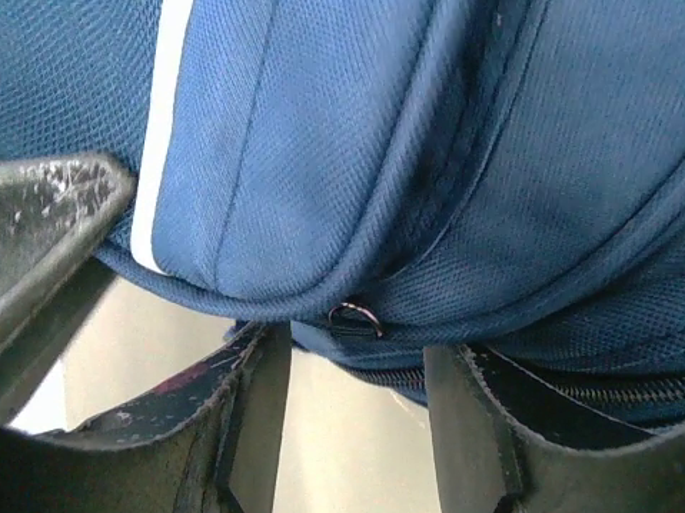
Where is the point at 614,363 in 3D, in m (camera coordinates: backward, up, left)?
(-0.106, -0.021, -0.053)

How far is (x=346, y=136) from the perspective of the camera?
0.297 ft

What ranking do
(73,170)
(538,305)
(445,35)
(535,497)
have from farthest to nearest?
(73,170), (538,305), (445,35), (535,497)

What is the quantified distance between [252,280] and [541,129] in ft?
0.195

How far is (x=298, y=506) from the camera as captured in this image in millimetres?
278

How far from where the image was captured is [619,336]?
0.104 meters

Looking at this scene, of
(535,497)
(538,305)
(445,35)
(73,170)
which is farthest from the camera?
(73,170)

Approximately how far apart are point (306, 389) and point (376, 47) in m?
0.214

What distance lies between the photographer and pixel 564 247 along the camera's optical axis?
0.097m

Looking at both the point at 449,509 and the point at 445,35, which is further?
the point at 449,509

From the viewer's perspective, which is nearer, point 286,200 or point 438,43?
point 438,43

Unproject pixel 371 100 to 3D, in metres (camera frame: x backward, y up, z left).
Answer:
(-0.086, 0.024, -0.004)

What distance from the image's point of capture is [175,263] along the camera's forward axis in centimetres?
12.0

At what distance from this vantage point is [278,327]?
126 millimetres

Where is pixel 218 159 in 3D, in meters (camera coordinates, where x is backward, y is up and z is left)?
(-0.107, 0.018, 0.023)

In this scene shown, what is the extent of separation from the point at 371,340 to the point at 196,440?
5.9 cm

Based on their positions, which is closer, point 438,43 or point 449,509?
point 438,43

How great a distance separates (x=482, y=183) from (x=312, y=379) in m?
0.192

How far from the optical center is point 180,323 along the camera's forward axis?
0.365 meters

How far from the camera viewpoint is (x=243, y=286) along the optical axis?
111mm

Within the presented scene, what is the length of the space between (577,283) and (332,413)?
18.0cm

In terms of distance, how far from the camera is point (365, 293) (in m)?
0.116

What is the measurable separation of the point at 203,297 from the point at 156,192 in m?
0.024
